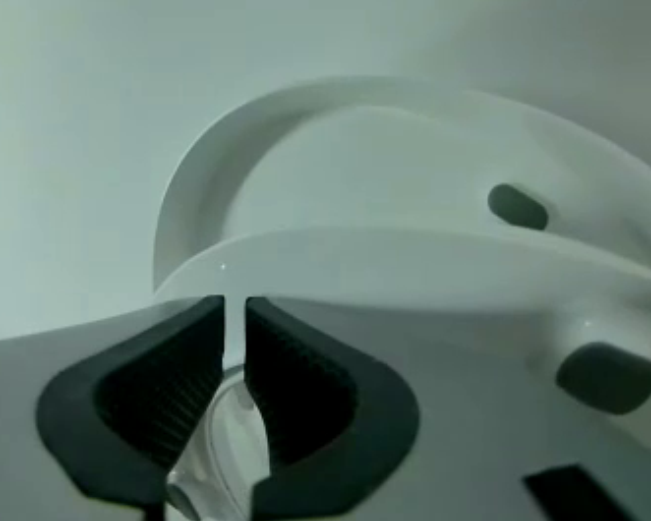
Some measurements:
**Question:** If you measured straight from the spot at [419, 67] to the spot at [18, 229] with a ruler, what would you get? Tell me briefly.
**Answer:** The distance is about 61.7 cm.

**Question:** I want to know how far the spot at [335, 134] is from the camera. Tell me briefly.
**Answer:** Somewhere near 19.3 cm.

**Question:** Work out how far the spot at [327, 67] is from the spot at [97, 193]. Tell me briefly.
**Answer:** Around 29.0 cm, point to point.

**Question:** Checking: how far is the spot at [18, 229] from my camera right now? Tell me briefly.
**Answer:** 34.3 cm, roughly.

